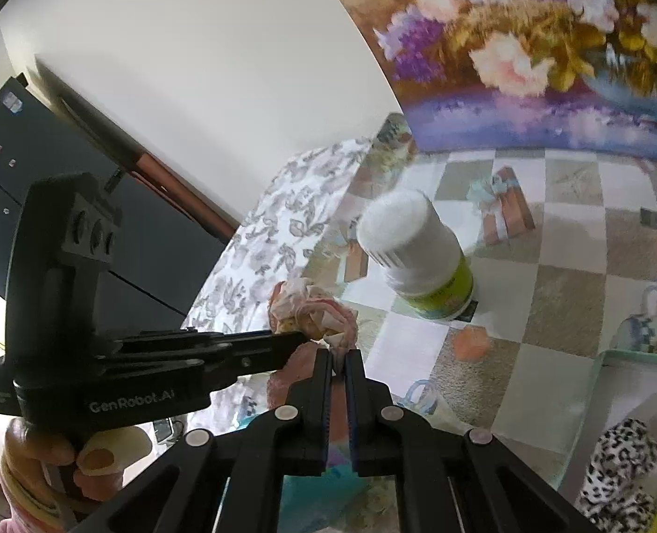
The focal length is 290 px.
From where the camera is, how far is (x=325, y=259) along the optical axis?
0.338m

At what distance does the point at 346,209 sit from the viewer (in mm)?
359

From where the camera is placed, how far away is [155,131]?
88.0 cm

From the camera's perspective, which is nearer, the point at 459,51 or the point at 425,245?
the point at 425,245

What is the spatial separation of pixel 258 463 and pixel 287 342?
3.36 inches

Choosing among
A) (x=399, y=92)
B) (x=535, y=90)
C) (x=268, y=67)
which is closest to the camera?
(x=535, y=90)

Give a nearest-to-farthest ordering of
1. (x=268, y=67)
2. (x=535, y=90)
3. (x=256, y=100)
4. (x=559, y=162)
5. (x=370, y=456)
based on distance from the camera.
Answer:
1. (x=370, y=456)
2. (x=535, y=90)
3. (x=559, y=162)
4. (x=268, y=67)
5. (x=256, y=100)

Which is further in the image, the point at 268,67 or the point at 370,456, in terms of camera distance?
the point at 268,67

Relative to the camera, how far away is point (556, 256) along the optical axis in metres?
0.177

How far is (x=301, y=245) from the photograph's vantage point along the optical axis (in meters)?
0.410

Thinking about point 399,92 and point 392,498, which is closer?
point 392,498

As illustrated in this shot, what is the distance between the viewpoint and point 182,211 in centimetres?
129.8

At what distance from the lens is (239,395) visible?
32.0 cm

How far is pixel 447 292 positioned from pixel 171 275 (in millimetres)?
1367

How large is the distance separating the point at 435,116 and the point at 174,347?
34.8cm

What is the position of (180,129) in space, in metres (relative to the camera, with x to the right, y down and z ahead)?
(-0.503, -0.470, 0.804)

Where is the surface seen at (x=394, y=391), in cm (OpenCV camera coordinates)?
(5.2, 9.9, 21.0)

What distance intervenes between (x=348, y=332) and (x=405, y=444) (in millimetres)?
79

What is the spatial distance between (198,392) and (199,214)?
1.456 m

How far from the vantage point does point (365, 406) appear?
82 mm

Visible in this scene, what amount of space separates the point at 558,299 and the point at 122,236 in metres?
1.444

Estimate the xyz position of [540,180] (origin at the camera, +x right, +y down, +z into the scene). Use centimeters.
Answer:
(20.7, -8.8, 21.7)

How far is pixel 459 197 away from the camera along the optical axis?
275 mm
